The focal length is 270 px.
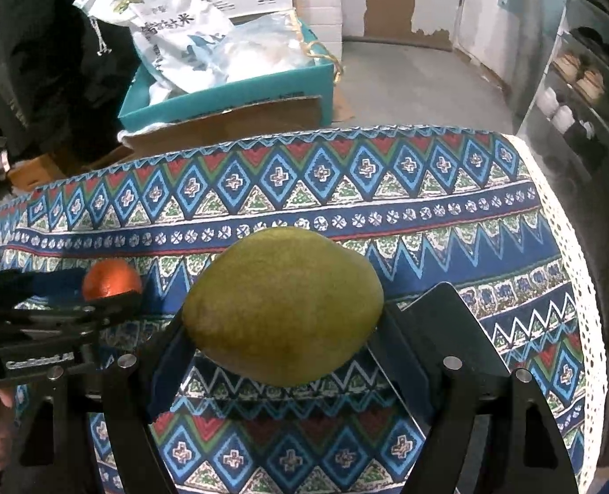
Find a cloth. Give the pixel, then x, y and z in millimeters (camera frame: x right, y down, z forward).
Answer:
(346, 197), at (33, -38, 209)

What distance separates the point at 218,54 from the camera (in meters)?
0.35

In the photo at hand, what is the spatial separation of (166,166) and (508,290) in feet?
1.00

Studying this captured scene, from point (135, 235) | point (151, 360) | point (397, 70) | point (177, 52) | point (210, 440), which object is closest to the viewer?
point (151, 360)

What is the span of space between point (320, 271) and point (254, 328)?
0.096ft

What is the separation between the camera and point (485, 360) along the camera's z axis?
0.472 feet

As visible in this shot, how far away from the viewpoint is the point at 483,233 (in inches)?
7.45

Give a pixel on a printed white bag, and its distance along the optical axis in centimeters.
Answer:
(169, 25), 31.3 centimeters

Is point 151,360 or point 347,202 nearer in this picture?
point 151,360

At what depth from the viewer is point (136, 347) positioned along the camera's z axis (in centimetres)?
16.8

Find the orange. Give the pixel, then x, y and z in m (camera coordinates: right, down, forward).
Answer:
[111,284], at (-0.129, 0.027, 0.150)

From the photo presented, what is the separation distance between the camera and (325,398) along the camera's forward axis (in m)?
0.15

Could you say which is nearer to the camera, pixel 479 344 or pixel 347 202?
pixel 479 344

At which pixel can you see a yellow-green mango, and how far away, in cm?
(284, 304), 8.7 cm

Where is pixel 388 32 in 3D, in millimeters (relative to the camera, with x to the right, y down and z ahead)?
(492, -1188, 1131)

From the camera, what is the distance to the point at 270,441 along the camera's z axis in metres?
0.14

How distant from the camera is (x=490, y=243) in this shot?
184mm

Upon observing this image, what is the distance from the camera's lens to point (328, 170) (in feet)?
0.70

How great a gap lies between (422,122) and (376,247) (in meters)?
0.85

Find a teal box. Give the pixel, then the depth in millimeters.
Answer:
[231, 91], 342 millimeters

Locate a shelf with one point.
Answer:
(577, 95)

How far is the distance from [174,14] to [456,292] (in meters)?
0.60

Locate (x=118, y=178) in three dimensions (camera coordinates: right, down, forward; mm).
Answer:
(-182, -66, 217)
